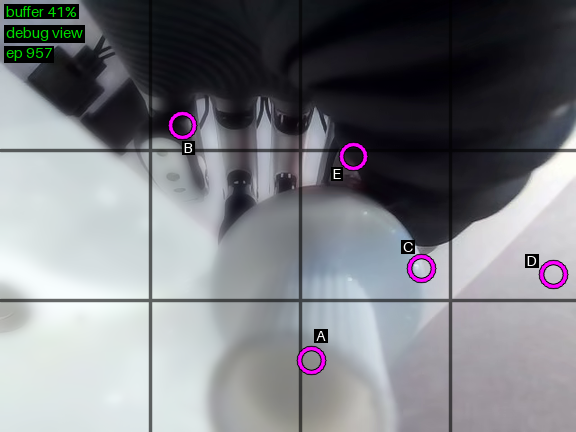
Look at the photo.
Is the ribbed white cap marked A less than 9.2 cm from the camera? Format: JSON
{"result": true}
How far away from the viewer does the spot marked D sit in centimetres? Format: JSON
{"result_cm": 77.4}
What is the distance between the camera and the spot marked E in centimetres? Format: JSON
{"result_cm": 6.9}
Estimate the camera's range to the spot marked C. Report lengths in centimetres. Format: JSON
{"result_cm": 7.6}
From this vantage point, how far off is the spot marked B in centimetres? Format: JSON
{"result_cm": 9.5}
